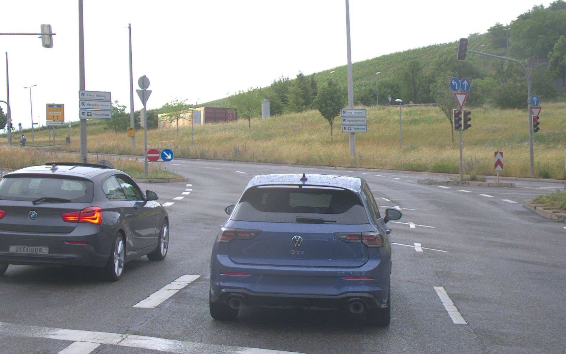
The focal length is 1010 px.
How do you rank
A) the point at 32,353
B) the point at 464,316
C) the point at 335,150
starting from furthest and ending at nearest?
the point at 335,150 > the point at 464,316 > the point at 32,353

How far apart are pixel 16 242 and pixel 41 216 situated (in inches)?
16.5

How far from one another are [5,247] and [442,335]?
529 centimetres

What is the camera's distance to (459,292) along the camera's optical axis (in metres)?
12.6

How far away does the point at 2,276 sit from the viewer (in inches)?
500

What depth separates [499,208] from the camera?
28.0m

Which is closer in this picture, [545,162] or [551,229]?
[551,229]

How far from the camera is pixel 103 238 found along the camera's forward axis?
12.0 meters

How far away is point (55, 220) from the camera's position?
11.9 metres

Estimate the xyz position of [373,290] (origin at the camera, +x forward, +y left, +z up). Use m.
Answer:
(8.89, -0.81, -1.02)

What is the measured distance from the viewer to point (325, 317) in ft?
29.3

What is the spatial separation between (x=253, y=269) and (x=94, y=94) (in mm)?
48055

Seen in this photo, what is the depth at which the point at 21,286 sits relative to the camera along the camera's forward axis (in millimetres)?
11933

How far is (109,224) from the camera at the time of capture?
12117 mm

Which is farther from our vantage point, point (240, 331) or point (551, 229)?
point (551, 229)

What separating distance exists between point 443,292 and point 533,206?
16.5 metres

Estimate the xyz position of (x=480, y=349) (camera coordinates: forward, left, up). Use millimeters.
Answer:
(8939, -1761, -1544)

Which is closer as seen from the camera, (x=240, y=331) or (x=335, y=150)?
(x=240, y=331)

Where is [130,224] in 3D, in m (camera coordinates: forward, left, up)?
(13.25, 1.98, -0.67)

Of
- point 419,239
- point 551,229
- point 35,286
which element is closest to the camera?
point 35,286

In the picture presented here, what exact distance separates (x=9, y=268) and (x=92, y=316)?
7.59 feet

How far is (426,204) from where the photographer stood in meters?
30.1

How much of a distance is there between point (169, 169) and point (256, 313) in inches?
1673
